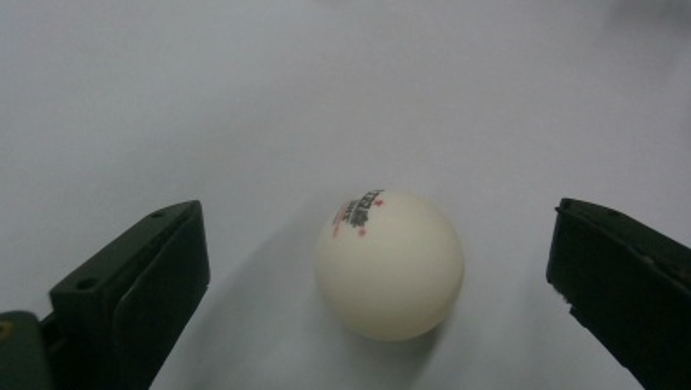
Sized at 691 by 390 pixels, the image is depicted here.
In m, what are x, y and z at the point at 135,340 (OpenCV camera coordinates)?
(-0.035, 0.024, 0.061)

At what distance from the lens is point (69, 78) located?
15.0 centimetres

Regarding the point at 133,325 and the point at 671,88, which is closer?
the point at 133,325

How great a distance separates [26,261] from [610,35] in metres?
0.314

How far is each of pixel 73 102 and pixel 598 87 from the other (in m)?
0.251

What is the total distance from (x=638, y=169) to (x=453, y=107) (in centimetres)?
8.9

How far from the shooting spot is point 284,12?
196 millimetres

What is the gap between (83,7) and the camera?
17.5 centimetres

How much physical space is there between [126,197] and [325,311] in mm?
77

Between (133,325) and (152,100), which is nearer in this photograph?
(133,325)

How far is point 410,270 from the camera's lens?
0.087 meters

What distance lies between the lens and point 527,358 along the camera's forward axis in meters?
0.117

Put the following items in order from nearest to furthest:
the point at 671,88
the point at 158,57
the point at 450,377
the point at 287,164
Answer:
the point at 450,377, the point at 287,164, the point at 158,57, the point at 671,88

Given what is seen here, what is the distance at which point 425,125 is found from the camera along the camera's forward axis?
0.166 m

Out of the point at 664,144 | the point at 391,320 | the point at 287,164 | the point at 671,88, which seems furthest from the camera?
the point at 671,88

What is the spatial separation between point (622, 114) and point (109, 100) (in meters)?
0.241

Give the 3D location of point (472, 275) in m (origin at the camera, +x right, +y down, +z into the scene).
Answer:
(0.044, 0.028, 0.129)

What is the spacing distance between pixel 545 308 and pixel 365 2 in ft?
0.591

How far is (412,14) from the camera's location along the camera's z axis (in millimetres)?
213

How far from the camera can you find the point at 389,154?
15.3 cm

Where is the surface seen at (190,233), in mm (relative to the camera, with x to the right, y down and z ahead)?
(-33, 8, 81)

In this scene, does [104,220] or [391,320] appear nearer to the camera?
[391,320]

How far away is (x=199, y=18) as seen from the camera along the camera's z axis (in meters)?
0.184
